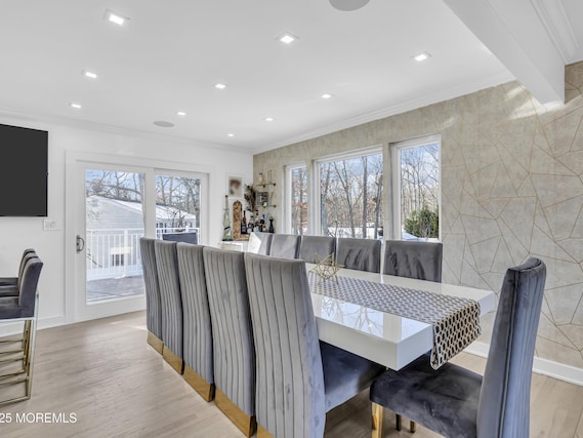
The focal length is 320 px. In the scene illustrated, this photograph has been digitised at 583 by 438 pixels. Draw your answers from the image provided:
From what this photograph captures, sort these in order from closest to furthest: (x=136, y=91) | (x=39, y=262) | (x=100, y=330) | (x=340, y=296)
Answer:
1. (x=340, y=296)
2. (x=39, y=262)
3. (x=136, y=91)
4. (x=100, y=330)

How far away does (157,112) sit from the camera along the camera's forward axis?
3.62m

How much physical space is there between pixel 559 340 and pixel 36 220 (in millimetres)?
5243

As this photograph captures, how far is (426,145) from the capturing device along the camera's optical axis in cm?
331

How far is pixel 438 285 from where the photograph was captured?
81.1 inches

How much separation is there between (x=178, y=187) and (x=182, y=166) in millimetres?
315

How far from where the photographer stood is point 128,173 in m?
4.37

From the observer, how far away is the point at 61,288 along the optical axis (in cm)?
384

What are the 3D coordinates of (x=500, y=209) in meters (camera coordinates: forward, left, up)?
(2.68, -1.81, 0.08)

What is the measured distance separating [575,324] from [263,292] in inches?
97.2

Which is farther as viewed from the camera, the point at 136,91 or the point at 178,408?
the point at 136,91

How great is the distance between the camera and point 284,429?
153cm

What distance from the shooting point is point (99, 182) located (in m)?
4.17

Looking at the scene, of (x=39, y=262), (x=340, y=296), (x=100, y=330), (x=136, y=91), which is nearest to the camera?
(x=340, y=296)

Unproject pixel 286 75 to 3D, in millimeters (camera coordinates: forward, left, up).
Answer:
(2694, 41, 1218)

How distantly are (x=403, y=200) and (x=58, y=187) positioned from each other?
4.01 m

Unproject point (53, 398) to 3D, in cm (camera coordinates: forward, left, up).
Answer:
(223, 163, -123)

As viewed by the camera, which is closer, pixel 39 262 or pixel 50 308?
pixel 39 262

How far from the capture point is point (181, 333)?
2500mm

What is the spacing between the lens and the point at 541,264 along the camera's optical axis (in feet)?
3.98

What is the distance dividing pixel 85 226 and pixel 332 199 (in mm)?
3169

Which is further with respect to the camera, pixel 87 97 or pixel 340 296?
pixel 87 97

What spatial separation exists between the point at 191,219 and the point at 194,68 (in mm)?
2790
